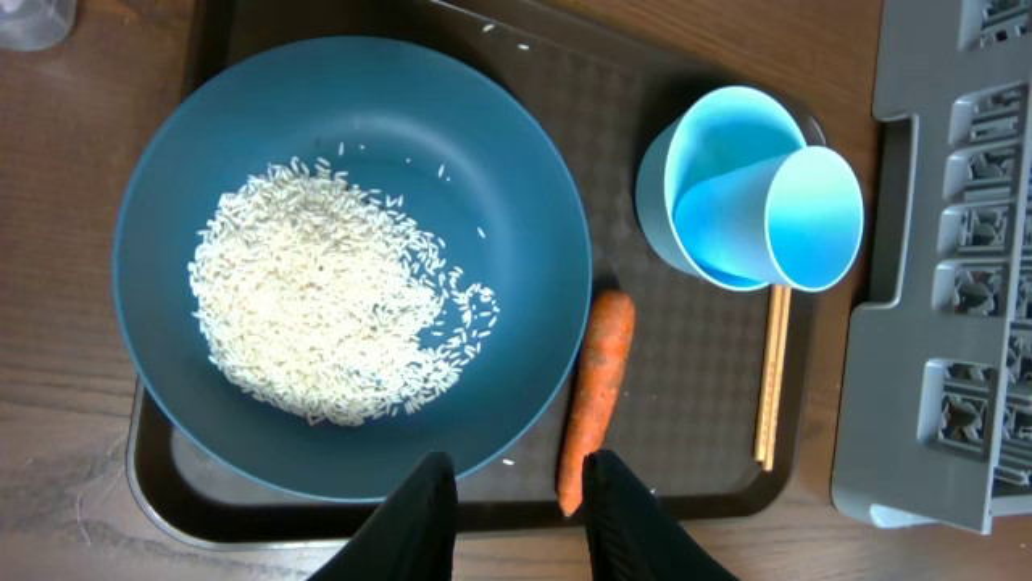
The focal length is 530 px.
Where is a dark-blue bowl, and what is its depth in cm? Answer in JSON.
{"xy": [374, 94], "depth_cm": 25.0}
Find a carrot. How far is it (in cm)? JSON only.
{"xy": [610, 321], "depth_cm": 30.2}
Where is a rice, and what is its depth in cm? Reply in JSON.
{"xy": [316, 267], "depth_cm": 25.4}
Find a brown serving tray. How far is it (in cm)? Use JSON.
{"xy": [603, 86], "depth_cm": 32.4}
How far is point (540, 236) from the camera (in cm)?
28.2
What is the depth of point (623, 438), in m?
0.338
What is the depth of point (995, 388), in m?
0.334
